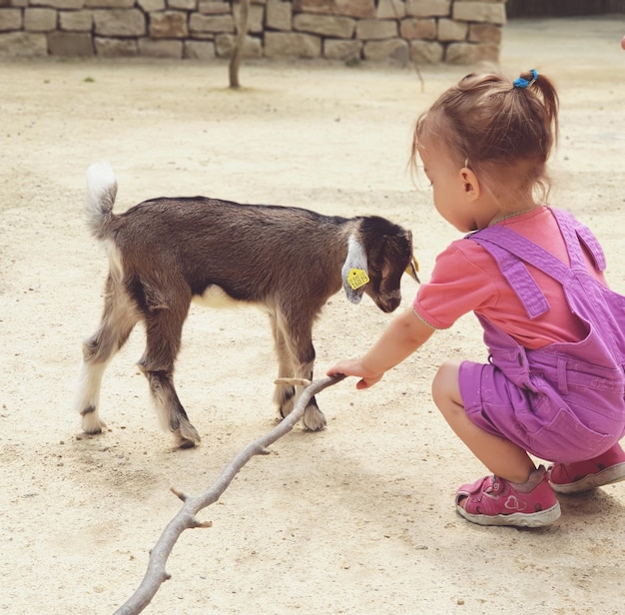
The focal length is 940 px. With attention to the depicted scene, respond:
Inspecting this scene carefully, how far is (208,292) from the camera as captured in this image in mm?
3262

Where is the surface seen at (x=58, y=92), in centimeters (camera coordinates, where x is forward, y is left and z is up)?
(1030, 277, 235)

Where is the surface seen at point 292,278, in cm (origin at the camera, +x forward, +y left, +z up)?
(326, 7, 10)

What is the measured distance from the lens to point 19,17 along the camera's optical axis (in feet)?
42.1

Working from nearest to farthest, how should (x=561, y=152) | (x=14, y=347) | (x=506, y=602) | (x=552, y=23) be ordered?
(x=506, y=602) < (x=14, y=347) < (x=561, y=152) < (x=552, y=23)

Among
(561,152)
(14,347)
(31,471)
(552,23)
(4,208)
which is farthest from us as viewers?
(552,23)

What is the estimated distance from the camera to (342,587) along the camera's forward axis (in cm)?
239

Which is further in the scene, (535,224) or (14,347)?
(14,347)

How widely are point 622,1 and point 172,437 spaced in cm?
2121

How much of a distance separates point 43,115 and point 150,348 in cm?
637

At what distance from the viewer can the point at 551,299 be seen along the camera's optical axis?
252 cm

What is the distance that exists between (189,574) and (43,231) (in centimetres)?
346

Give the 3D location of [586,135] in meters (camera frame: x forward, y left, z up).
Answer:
(8.44, -2.45, 1.54)

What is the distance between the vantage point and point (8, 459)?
3111 mm

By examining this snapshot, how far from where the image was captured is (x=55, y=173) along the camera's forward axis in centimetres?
676

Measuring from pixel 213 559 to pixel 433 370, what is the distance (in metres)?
1.60

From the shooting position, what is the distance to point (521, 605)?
2.31m

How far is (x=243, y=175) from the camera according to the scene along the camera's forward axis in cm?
686

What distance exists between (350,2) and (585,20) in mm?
9002

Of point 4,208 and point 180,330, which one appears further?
point 4,208

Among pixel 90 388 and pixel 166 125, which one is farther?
pixel 166 125

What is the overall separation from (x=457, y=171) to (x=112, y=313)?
54.2 inches

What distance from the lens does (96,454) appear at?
126 inches
